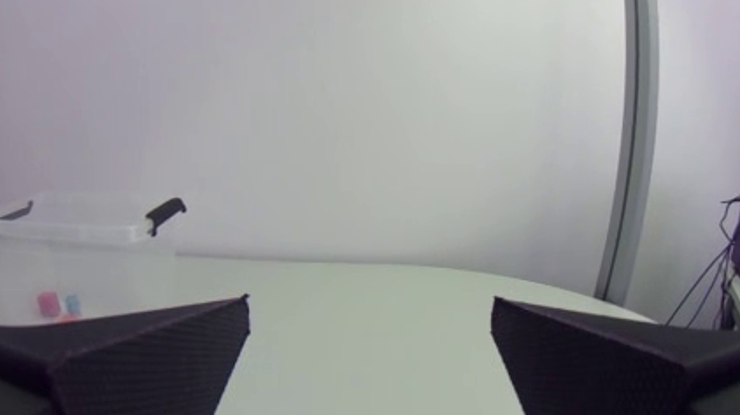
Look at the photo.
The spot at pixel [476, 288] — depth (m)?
0.71 m
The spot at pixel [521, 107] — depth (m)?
0.78 m
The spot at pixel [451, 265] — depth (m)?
0.85 m
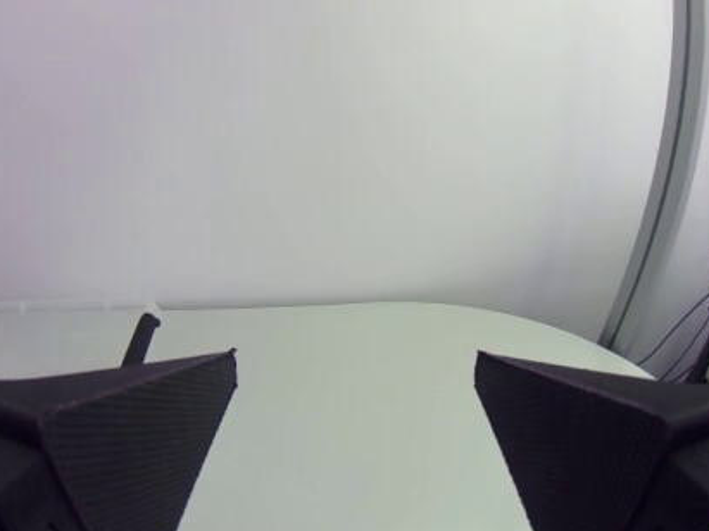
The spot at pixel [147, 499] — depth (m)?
0.06 m
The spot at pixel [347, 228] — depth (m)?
0.66 m
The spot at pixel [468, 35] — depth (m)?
0.53 m
